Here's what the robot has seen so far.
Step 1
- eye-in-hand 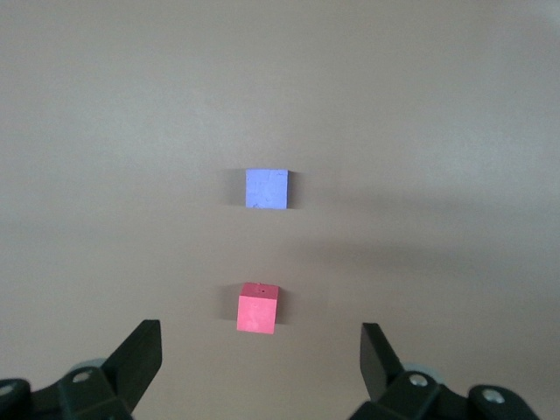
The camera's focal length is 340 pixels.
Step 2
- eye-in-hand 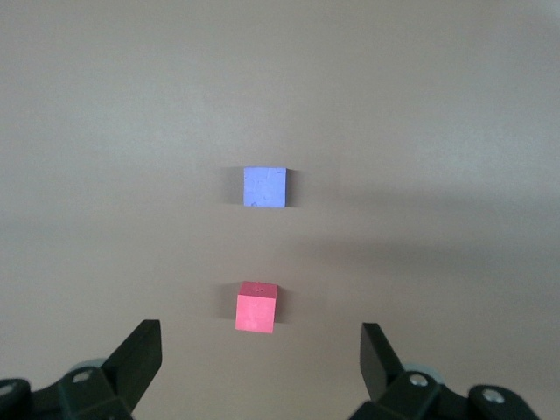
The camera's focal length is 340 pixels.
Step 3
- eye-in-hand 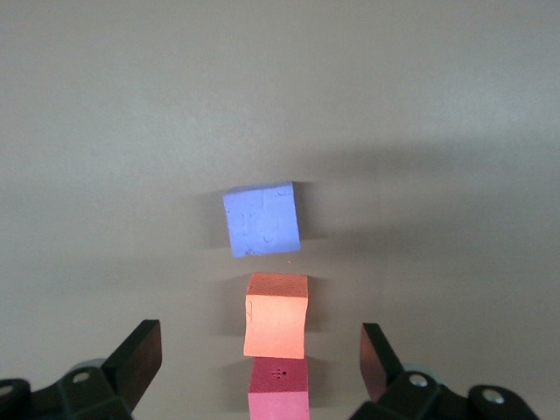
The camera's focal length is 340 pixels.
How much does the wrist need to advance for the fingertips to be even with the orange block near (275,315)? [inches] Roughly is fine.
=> 6 in
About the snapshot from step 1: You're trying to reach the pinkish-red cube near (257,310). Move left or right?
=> left
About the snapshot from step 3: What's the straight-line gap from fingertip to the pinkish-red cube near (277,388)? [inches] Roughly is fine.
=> 8 in
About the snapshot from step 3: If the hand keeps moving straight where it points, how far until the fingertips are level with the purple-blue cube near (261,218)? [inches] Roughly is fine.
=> 6 in
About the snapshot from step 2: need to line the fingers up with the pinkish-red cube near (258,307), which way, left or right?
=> left
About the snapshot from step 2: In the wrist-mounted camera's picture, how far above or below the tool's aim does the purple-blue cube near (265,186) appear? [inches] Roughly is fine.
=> up by 3 in
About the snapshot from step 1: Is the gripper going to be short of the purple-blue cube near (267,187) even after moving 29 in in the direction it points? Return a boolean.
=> false
